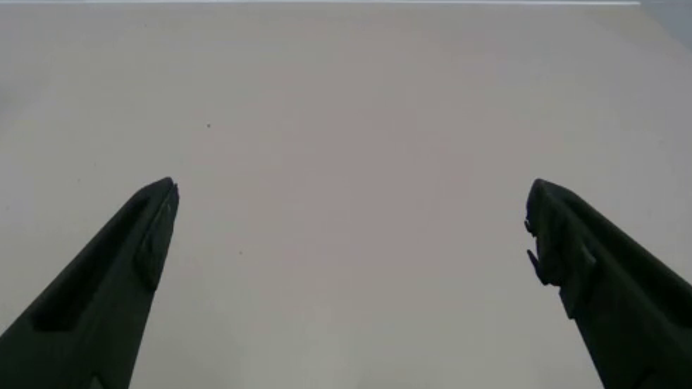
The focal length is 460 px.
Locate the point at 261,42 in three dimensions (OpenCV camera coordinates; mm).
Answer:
(-100, -177, 540)

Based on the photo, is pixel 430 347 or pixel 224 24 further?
pixel 224 24

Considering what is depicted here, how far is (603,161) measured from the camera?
42.6 cm

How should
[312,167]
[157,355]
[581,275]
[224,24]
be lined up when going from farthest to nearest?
[224,24], [312,167], [157,355], [581,275]

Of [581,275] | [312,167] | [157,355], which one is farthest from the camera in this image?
[312,167]

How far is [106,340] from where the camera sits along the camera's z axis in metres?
0.08

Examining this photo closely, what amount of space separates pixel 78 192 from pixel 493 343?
0.32 m

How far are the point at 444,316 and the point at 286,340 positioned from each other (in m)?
0.10

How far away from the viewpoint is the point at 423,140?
1.415ft

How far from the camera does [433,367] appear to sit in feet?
0.92

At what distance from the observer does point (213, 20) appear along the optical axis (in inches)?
22.58

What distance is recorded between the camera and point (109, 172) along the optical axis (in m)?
0.37

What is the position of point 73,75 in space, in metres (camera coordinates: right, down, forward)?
(-0.282, -0.123, 0.465)

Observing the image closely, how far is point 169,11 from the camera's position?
58.0cm

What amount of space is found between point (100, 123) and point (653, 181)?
49.4 cm

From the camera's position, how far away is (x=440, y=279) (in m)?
0.33

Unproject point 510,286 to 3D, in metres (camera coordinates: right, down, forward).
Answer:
(0.114, 0.065, 0.326)

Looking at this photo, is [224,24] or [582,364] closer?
[582,364]

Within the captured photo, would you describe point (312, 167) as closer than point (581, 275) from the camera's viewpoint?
No

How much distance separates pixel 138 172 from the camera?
0.37m

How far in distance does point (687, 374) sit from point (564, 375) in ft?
0.80

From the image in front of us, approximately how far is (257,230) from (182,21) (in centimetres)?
35.5

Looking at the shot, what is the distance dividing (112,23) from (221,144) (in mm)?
280
